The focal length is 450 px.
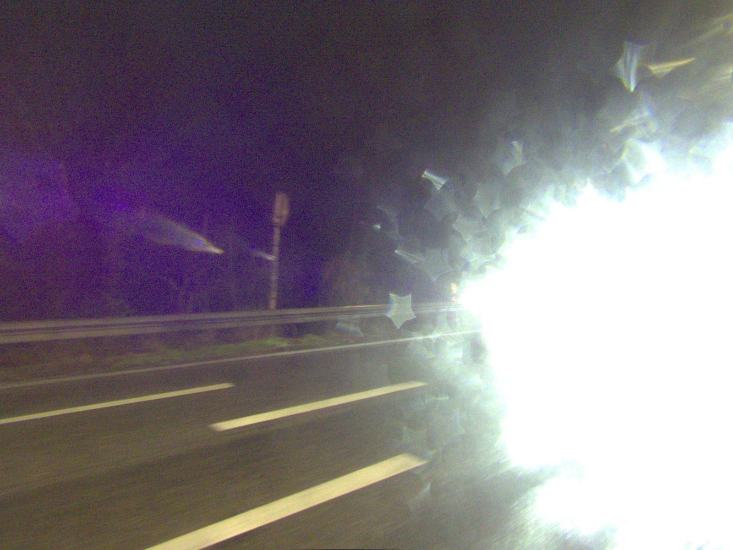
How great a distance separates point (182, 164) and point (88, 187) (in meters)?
7.00

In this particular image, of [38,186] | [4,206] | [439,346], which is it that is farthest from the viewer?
[38,186]

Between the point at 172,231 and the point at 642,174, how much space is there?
34903 mm

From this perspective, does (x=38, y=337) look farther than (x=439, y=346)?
No

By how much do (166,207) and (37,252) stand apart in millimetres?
4215

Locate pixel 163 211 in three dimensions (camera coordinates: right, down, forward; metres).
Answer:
(-5.85, -1.77, 12.88)

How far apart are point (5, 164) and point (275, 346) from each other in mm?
10177

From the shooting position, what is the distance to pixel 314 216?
21.5m

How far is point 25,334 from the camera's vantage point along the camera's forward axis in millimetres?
6506

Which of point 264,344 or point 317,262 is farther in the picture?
point 317,262

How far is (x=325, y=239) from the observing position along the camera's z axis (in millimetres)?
20974

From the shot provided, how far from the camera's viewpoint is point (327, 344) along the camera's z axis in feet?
31.8

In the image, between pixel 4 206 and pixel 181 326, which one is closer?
pixel 181 326

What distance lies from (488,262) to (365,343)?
1456cm

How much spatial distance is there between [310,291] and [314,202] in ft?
13.6

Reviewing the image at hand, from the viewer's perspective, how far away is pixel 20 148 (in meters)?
11.3

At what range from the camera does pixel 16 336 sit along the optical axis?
6452mm

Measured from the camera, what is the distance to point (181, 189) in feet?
45.5

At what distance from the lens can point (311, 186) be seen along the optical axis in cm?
2231

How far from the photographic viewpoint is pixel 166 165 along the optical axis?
44.4 feet

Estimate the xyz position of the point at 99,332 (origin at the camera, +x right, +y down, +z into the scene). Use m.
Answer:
(-4.30, 0.90, 7.17)

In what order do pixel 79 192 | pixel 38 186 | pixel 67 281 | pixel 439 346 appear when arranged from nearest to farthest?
pixel 439 346, pixel 67 281, pixel 38 186, pixel 79 192

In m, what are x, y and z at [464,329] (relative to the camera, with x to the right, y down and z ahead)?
(2.72, 1.44, 12.75)
